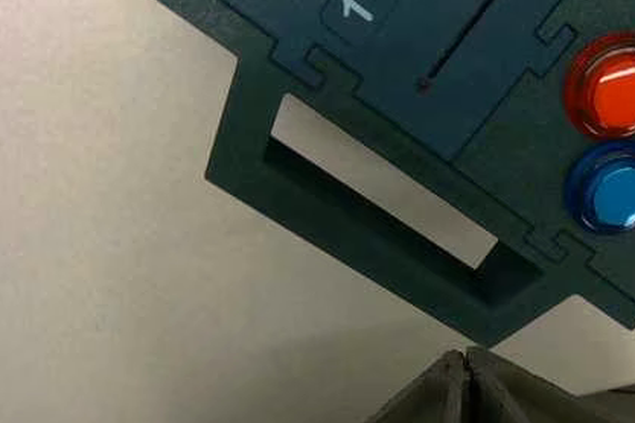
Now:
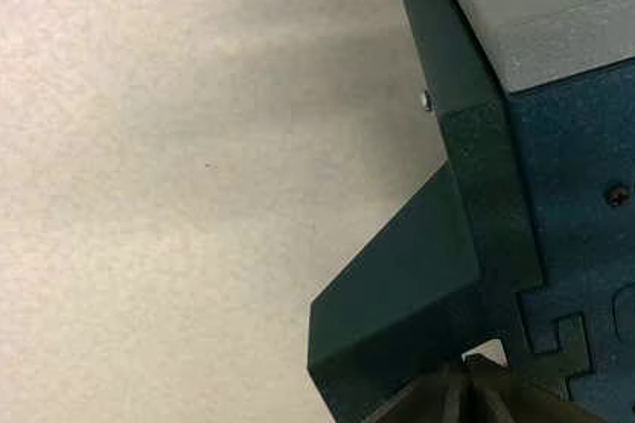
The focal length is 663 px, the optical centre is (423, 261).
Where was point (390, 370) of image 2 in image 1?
moved
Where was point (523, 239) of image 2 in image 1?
moved
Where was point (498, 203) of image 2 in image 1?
moved
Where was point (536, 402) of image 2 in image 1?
on the gripper
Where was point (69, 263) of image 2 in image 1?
out of view
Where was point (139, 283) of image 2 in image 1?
out of view
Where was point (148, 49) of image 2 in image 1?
out of view
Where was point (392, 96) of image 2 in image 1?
out of view
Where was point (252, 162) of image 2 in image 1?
out of view
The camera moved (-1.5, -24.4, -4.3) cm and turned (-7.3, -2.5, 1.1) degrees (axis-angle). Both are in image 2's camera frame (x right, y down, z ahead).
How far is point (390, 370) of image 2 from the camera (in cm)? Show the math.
In image 1: it moved, so can't triangulate
Depth ≈ 12.6 cm
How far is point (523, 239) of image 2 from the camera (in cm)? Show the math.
In image 1: it moved, so can't triangulate
Depth ≈ 10.7 cm
